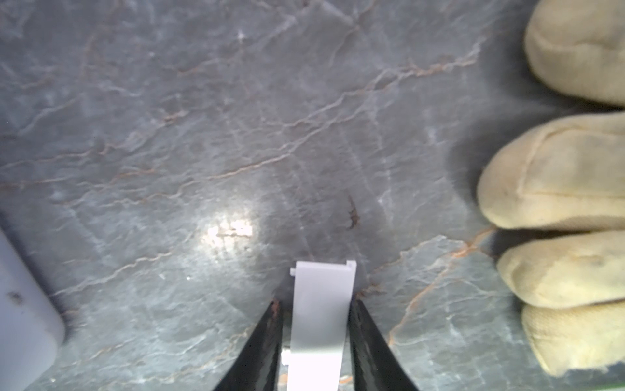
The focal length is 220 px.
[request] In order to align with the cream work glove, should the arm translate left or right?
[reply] right
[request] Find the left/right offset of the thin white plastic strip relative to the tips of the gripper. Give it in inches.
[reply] 0.1 to the right
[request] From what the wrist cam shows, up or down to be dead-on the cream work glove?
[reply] up
